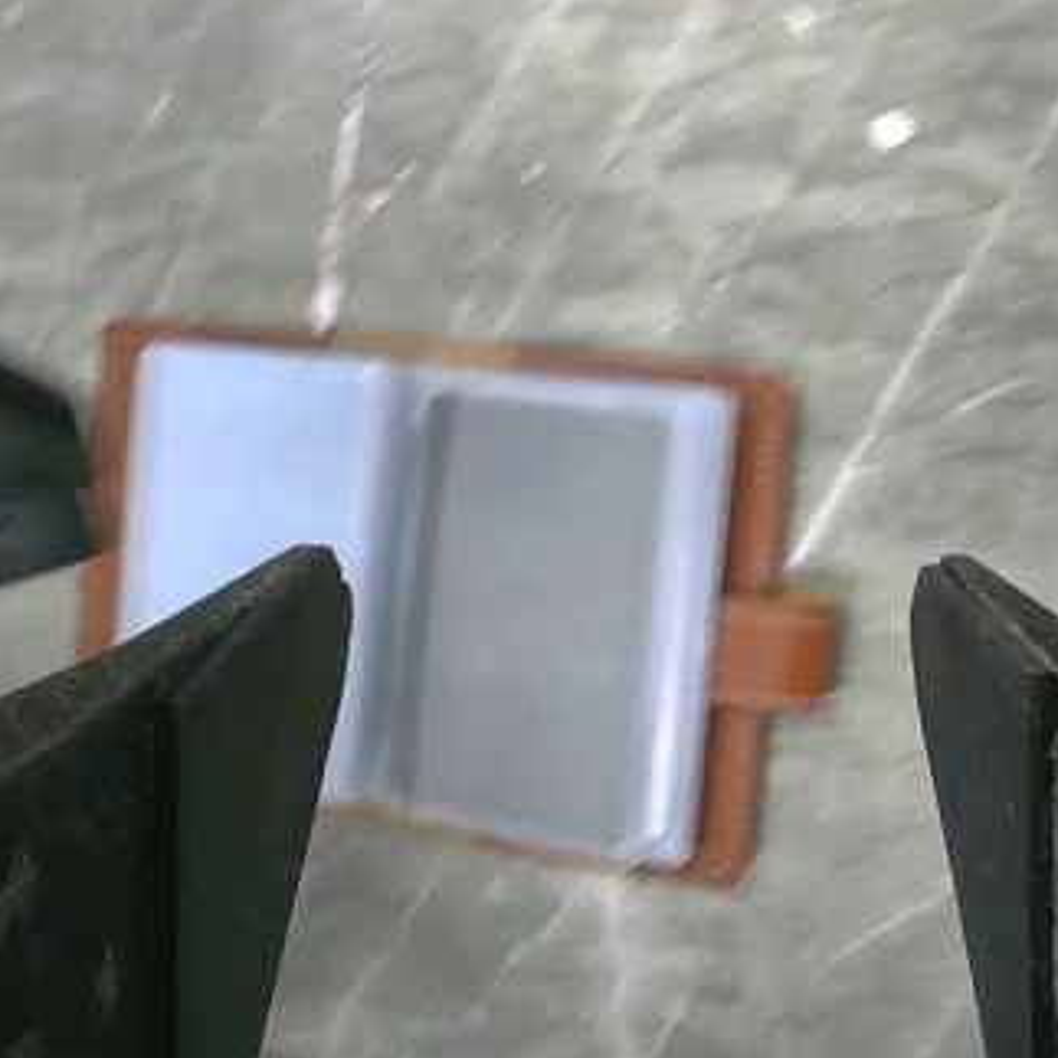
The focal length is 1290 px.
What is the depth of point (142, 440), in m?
0.285
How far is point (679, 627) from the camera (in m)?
0.251
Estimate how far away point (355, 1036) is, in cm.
28.3
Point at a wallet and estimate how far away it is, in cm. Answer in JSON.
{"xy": [555, 519], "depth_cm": 25.9}
